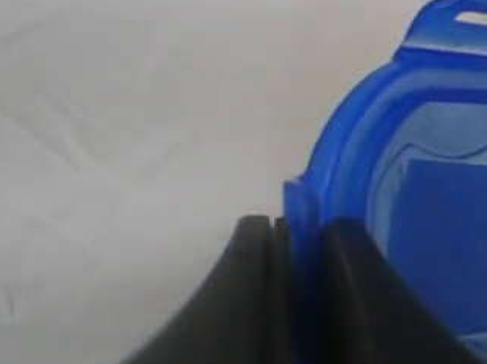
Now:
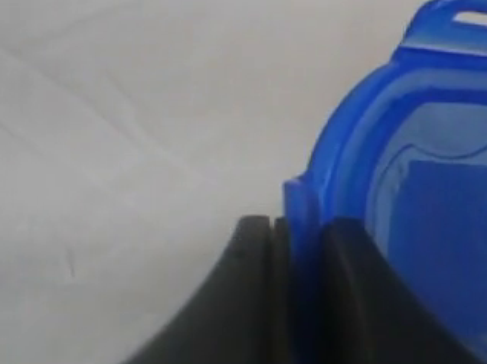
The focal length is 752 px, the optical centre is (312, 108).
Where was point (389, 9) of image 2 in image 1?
[341, 14]
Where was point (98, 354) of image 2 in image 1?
out of view
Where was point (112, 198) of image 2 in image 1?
[54, 226]
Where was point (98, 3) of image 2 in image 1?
[32, 16]
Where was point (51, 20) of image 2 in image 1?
out of view
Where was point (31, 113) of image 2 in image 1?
out of view
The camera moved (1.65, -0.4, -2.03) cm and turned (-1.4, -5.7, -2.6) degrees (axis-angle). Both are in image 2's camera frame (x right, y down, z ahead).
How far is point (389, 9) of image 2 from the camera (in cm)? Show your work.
In image 1: (341, 14)
Lens distortion: small
Without the rotation = (341, 14) rotated by (1.4, 5.7, 2.6) degrees = (421, -3)
Parallax in x = 421 - 389 = 32 px
Pixels from centre = 421 - 312 = 109 px
Depth = (focal length * move right - pixels from centre * move ahead) / parallax = (752 * 1.65 - 109 * (-2.03)) / 32 = (1240.8 - (-221.27)) / 32 = 1462.07 / 32 = 45.7 cm
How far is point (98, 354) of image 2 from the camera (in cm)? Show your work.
In image 1: out of view, so can't triangulate
Depth by eye ≈ 46.1 cm
